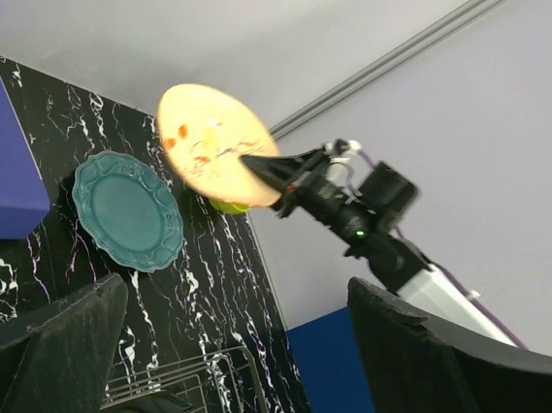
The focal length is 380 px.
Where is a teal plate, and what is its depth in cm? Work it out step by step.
Pixel: (128, 210)
Endpoints: (88, 159), (168, 264)
Apparent size = sqrt((168 - 88)^2 + (264 - 159)^2) = 132 px
Actual size: about 19.8 cm
Distance from the camera = focal length * actual size / apparent size = 380 * 19.8 / 132 = 57.0 cm
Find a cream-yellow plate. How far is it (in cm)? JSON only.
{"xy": [208, 128], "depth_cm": 52.9}
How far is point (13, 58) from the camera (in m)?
0.55
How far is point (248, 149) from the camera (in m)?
0.55
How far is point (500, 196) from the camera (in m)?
0.72
